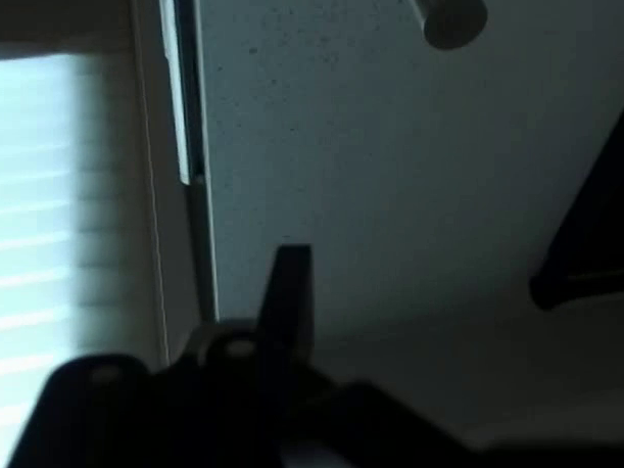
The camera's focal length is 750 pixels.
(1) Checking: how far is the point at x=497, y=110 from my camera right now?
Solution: 0.518 meters
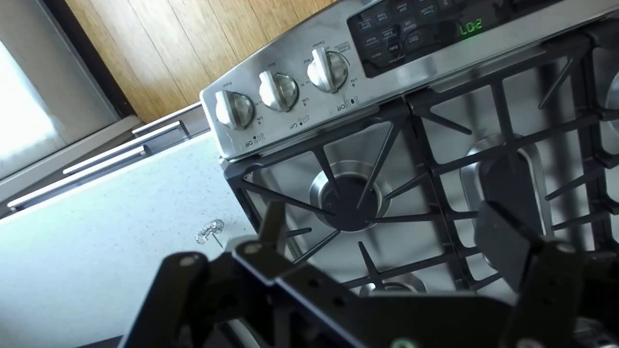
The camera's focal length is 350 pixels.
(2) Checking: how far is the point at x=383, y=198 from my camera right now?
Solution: 0.534 meters
